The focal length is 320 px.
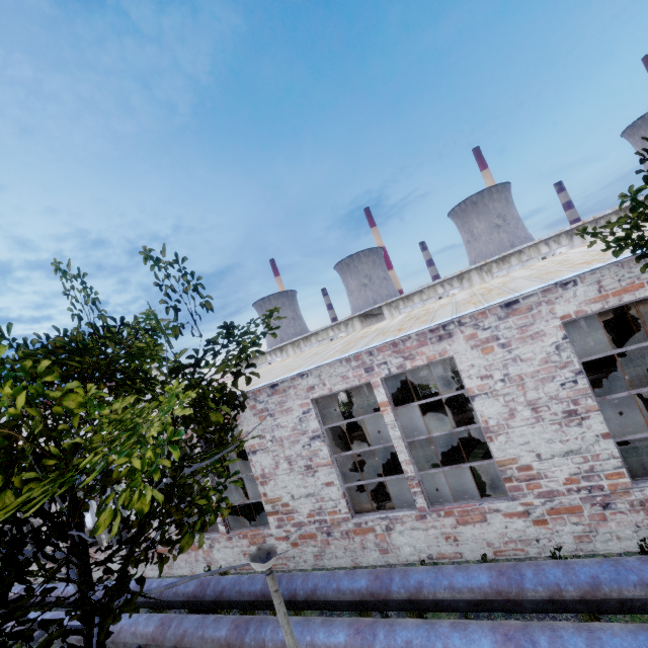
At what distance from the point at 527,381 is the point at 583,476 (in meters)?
1.97

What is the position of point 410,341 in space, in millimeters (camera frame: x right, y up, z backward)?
(1947, -398, -7285)

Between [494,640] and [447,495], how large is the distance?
4.64 meters

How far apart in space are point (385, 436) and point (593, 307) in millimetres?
13237

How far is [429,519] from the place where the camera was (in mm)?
7316

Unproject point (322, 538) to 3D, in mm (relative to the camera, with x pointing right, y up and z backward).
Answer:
(-40, -5608, -8484)

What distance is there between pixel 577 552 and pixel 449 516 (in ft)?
7.55

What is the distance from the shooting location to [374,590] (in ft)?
18.1

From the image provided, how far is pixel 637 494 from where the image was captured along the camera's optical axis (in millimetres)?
5781

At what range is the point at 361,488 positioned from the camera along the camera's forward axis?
11.2 m

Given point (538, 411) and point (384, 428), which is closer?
point (538, 411)

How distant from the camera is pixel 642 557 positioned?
427 cm

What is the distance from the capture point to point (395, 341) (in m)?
7.43

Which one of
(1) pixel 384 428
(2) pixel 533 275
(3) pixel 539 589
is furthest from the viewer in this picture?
(1) pixel 384 428

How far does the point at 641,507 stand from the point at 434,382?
22.2 meters

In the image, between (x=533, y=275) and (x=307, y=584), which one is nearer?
(x=307, y=584)

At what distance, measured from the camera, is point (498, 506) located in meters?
6.72

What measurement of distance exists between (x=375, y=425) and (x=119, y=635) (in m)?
12.7

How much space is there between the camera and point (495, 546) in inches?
267

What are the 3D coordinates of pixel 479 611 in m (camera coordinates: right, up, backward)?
(2.31, -4.27, -4.82)

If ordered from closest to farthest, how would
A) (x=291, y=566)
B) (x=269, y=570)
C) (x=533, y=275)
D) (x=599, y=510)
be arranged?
(x=269, y=570), (x=599, y=510), (x=533, y=275), (x=291, y=566)

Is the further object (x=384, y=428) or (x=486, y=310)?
(x=384, y=428)

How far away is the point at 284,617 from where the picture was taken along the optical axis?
3549 millimetres
